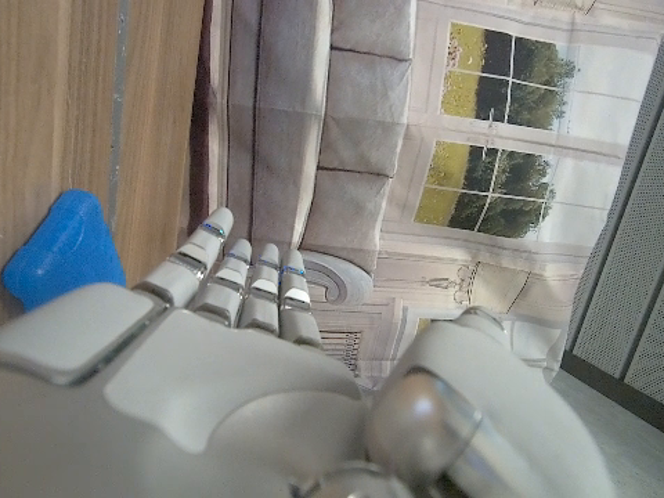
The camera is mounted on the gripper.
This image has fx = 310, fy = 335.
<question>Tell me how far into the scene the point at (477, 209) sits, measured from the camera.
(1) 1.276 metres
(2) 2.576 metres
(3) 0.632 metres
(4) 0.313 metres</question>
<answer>3</answer>
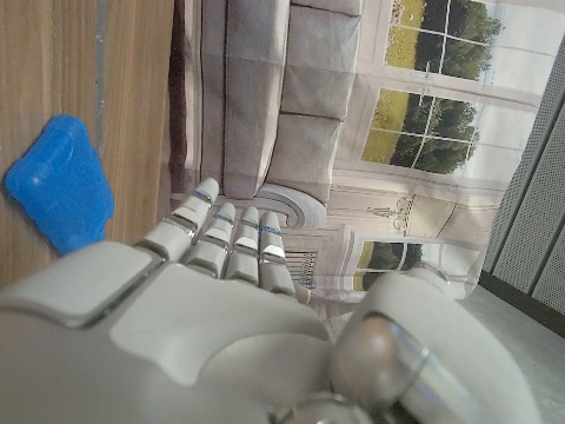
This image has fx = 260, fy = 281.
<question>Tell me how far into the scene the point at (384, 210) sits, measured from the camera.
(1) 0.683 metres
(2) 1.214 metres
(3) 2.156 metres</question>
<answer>1</answer>
